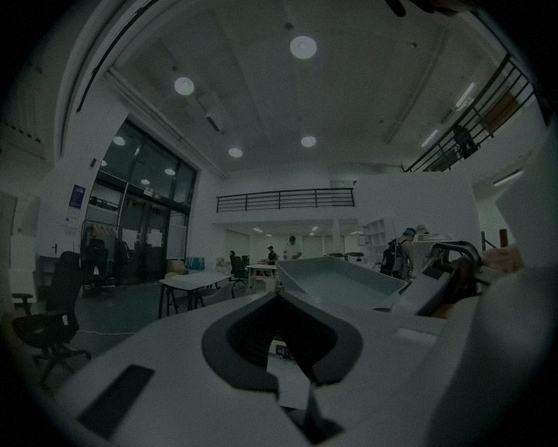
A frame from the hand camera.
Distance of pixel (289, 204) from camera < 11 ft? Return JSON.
{"estimate": false}
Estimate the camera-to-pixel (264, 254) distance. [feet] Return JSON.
{"estimate_ft": 29.7}
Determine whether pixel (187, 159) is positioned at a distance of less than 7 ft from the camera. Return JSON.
{"estimate": false}
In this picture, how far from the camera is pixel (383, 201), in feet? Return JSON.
{"estimate_ft": 9.4}
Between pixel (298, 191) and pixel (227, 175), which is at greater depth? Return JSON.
{"estimate": "pixel (227, 175)"}
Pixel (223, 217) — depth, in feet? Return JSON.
{"estimate_ft": 18.8}
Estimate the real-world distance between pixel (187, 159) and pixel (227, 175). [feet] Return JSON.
{"estimate_ft": 7.2}
